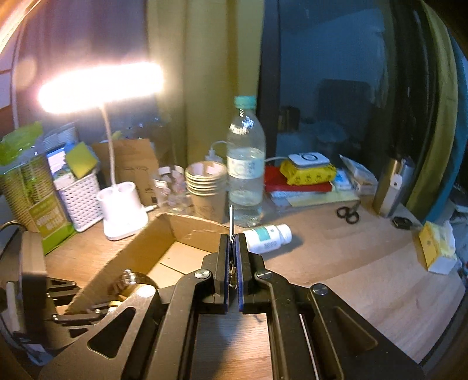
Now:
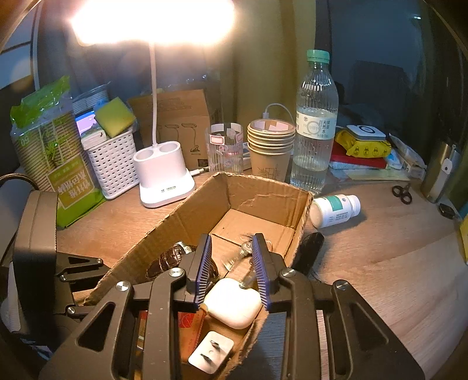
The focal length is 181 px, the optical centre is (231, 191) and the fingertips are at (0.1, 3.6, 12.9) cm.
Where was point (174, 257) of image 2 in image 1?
[124, 280]
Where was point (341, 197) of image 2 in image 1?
[270, 228]
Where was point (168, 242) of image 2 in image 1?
[122, 269]
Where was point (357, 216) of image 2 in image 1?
[290, 243]
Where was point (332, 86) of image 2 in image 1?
[258, 128]
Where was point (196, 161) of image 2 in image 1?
[150, 198]
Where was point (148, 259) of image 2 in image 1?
[108, 282]
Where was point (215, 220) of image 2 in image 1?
[162, 251]
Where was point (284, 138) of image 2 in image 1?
[216, 180]
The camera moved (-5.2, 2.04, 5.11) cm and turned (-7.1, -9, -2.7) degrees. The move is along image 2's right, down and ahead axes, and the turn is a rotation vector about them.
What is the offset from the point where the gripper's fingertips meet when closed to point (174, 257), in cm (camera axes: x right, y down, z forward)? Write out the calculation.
Match in image 1: (124, 280)
Lens distortion: too large to triangulate
Depth by eye ~ 14.2 cm
Right of the camera ~ -4.8 cm
Down from the camera ~ 5.6 cm
From the fingertips = (right, down, depth) - fingertips = (-4.8, 5.6, 14.2) - (0.1, 3.6, 12.9) = (-4.9, 2.0, 1.3) cm
Between the fingers? no
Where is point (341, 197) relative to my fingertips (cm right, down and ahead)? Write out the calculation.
Match in image 1: (270, 228)
Lens distortion: too large to triangulate
Depth by eye ~ 22.2 cm
Right of the camera ~ 15.7 cm
Down from the camera ~ 0.8 cm
From the fingertips = (right, down, depth) - fingertips = (15.7, 0.8, 22.2) - (0.1, 3.6, 12.9) = (15.6, -2.8, 9.3) cm
Between the fingers? no
